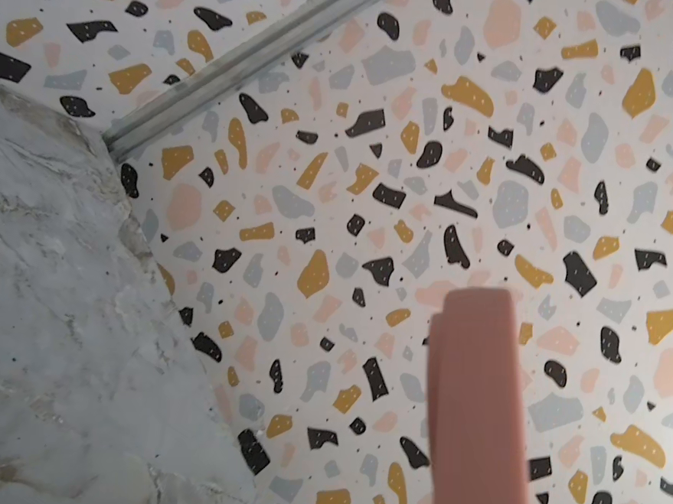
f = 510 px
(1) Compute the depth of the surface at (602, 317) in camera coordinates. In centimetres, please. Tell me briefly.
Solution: Looking through the camera, the surface at (602, 317) is about 62.1cm away.
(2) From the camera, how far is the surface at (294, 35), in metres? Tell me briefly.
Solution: From where the picture was taken, the surface at (294, 35) is about 0.767m away.
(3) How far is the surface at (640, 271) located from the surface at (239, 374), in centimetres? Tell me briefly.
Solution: As the crow flies, the surface at (640, 271) to the surface at (239, 374) is 56.5cm.
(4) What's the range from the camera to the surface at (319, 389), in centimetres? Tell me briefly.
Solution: The surface at (319, 389) appears at a camera distance of 72.3cm.
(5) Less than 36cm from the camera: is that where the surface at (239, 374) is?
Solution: No.
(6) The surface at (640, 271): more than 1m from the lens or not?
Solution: No.
